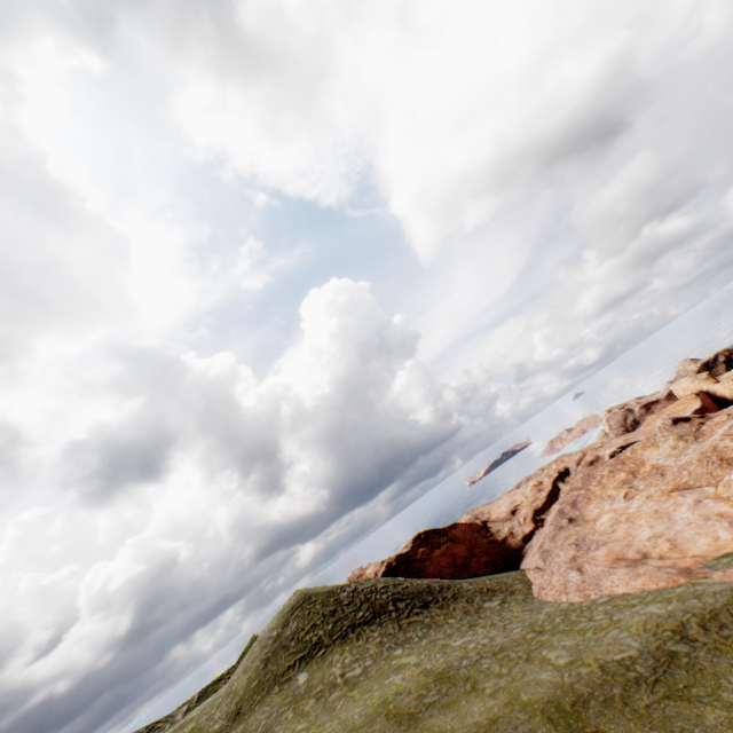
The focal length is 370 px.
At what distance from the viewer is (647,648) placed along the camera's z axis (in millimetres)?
14047

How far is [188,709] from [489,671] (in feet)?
155

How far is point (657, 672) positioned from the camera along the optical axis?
1271 centimetres

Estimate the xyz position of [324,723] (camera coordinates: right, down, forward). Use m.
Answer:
(-2.18, 18.59, 19.09)

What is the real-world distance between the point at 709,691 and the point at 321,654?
80.1 ft

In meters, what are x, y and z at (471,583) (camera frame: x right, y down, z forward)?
(9.90, 20.50, 34.62)

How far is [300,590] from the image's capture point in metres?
38.0

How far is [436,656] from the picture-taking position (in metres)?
22.0

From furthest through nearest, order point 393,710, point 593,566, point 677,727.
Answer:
point 593,566 → point 393,710 → point 677,727

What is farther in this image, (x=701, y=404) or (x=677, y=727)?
(x=701, y=404)

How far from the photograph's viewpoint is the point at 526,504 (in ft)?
200

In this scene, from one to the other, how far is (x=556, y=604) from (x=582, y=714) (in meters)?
15.0

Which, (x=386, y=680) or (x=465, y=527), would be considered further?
(x=465, y=527)

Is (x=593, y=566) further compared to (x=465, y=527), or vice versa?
(x=465, y=527)

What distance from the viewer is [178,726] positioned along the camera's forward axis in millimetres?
28953

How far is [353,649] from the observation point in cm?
2692

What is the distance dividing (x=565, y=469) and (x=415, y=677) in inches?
2192

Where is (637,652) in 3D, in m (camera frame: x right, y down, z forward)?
(10.39, 10.96, 14.05)

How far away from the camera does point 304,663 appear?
27.5 metres

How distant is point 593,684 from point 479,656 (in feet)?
26.2

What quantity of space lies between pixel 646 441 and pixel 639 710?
45.4 meters

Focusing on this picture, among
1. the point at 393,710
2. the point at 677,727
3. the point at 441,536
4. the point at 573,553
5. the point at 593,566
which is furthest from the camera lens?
the point at 441,536

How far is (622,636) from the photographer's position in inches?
602
